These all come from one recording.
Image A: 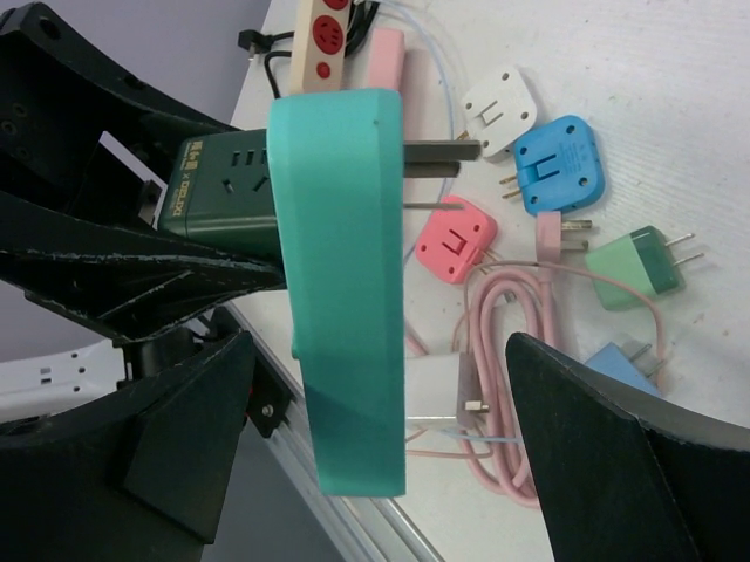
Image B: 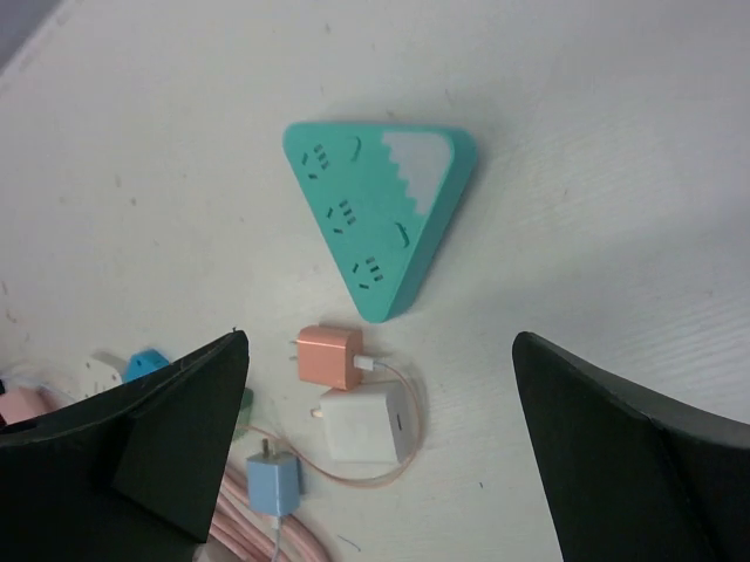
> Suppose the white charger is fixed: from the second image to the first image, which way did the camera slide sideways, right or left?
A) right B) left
B) left
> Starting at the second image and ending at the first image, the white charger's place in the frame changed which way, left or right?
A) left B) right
B) right
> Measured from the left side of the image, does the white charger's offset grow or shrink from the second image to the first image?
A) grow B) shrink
A) grow
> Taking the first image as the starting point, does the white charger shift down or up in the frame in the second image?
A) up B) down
B) down
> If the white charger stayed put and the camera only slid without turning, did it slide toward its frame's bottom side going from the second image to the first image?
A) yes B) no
A) yes
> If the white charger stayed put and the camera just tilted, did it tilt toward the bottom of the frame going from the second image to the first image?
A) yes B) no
A) yes
